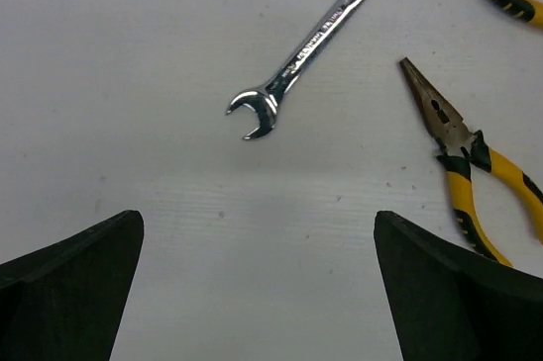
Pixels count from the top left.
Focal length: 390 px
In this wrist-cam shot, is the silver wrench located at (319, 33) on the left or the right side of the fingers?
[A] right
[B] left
A
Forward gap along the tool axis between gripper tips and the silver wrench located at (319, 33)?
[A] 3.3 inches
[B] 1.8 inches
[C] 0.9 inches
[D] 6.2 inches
D
